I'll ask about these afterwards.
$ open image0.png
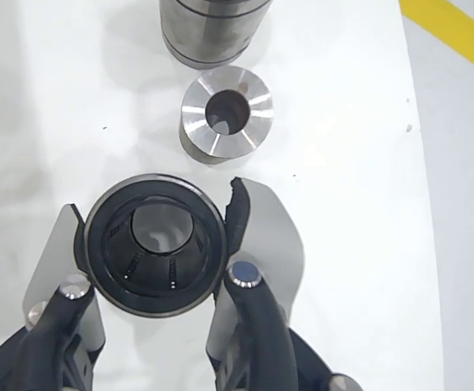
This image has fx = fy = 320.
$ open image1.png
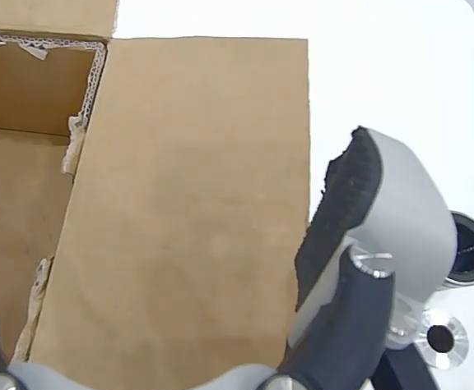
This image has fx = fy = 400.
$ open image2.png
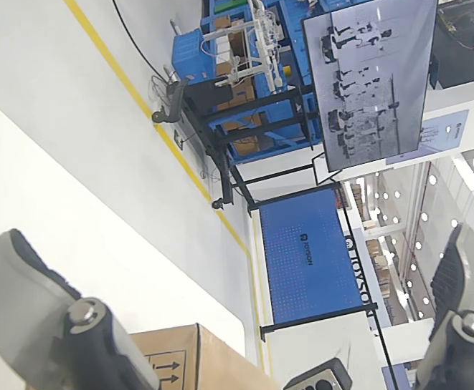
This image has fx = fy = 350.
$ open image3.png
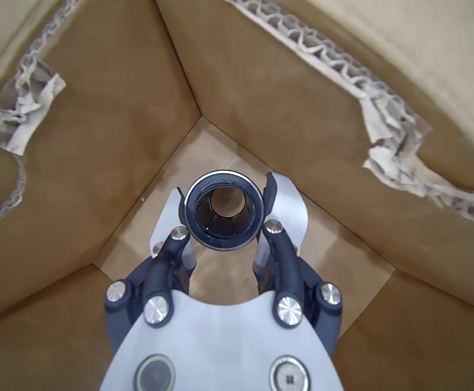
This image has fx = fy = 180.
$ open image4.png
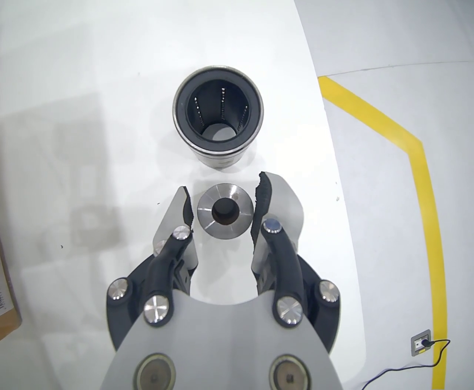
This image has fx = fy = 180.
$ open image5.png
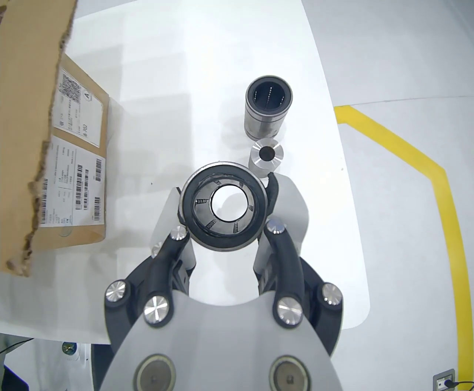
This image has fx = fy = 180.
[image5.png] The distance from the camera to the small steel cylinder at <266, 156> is 20.4 centimeters.
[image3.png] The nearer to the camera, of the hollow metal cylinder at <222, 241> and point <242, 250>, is the hollow metal cylinder at <222, 241>.
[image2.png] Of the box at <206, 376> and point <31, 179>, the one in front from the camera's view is the box at <206, 376>.
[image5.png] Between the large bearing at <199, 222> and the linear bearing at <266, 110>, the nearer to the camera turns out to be the large bearing.
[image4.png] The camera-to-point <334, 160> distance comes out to 17.0 centimeters.
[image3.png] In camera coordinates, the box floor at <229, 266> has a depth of 19.7 centimeters.
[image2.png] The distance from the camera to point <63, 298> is 8.7 centimeters.
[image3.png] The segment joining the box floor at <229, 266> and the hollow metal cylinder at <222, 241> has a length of 11.4 centimeters.
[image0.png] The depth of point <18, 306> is 16.6 centimeters.
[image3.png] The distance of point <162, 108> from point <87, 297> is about 19.3 centimeters.
